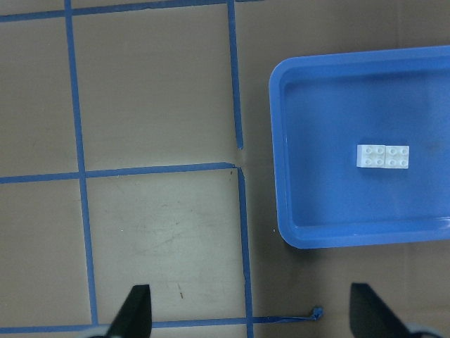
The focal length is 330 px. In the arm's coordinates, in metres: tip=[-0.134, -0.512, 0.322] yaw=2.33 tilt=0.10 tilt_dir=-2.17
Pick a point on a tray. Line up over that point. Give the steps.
Tray: at (337, 210)
Spot straight below the gripper: (241, 204)
Error right in the image ≈ 0.143 m
Error up in the image ≈ -0.012 m
Image right, in the arm's axes = (cos(yaw), sin(yaw)) = (cos(2.33), sin(2.33)) = (-0.688, 0.725)
Image up, in the arm's axes = (-sin(yaw), cos(yaw)) = (-0.725, -0.688)
Move = error right × image right + error up × image up = 0.143 × (-0.688, 0.725) + (-0.012) × (-0.725, -0.688) = (-0.090, 0.112) m
New position = tip + move = (-0.134, -0.512) + (-0.090, 0.112) = (-0.224, -0.400) m
Distance to move = √((-0.090)² + 0.112²) = 0.144 m
Lined up before the move (within 0.02 m)? 0.144 ≥ 0.02, so no
